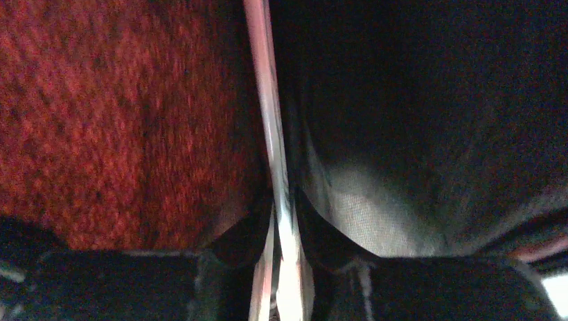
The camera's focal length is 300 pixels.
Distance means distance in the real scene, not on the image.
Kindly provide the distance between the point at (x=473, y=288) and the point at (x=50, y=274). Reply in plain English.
Roughly 1.8 in.
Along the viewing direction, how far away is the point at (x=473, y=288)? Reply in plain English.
Depth: 1.2 in.
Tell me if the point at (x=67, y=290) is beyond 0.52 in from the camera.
Yes
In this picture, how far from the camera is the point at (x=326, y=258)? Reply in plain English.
It's 2.7 in away.
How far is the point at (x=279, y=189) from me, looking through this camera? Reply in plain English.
5.1 in from the camera.
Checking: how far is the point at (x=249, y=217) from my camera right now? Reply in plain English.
4.0 in, roughly.
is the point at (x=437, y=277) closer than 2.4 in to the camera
Yes
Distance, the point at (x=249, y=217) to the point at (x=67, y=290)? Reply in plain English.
roughly 2.8 in
